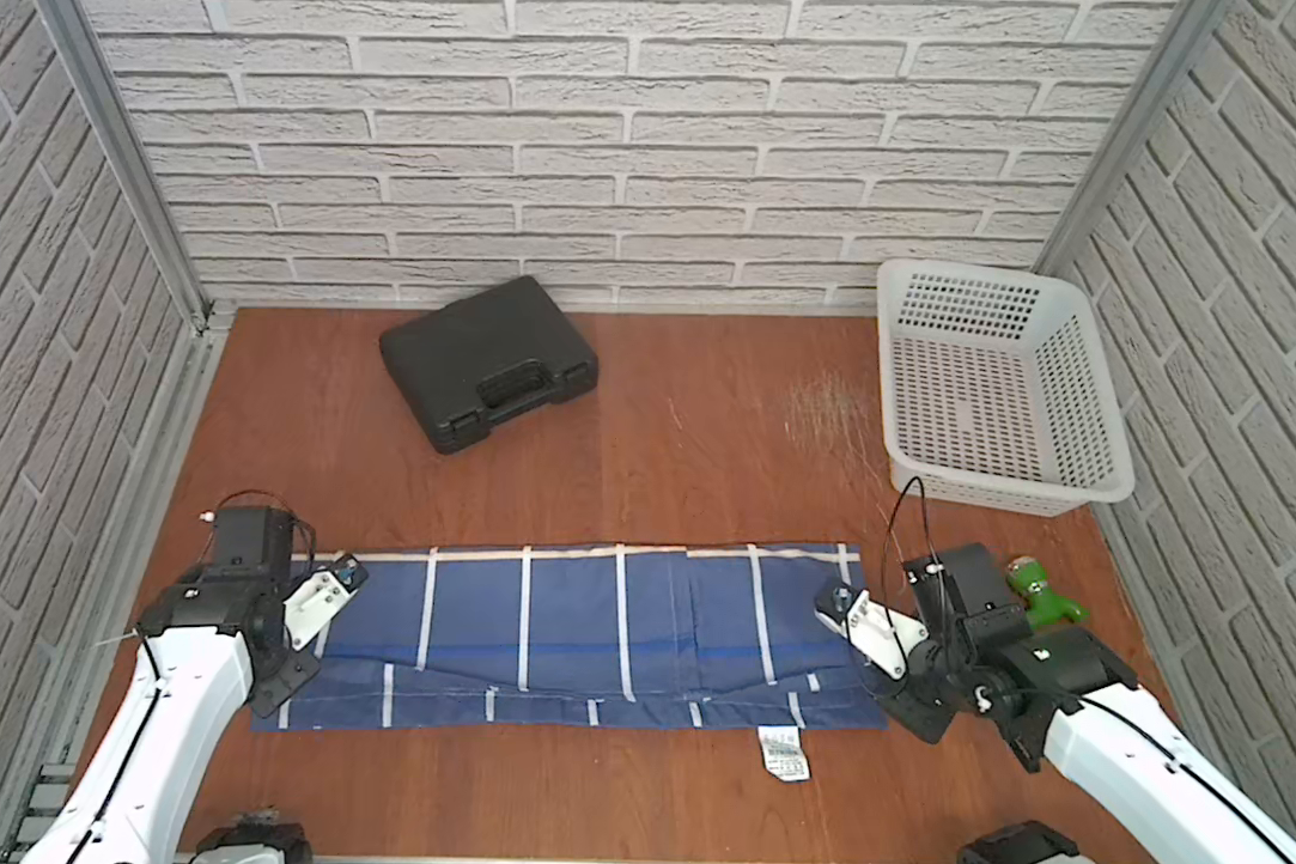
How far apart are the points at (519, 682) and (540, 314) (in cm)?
49.7
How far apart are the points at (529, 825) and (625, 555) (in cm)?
28.6
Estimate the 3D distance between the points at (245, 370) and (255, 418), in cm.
9.0
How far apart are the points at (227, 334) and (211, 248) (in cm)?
11.9
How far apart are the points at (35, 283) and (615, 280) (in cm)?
70.6
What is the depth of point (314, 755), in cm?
84.9
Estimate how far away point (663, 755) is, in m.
0.851
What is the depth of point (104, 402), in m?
1.036
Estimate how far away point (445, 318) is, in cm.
116.4
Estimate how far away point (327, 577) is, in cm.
79.1
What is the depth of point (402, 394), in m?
1.122
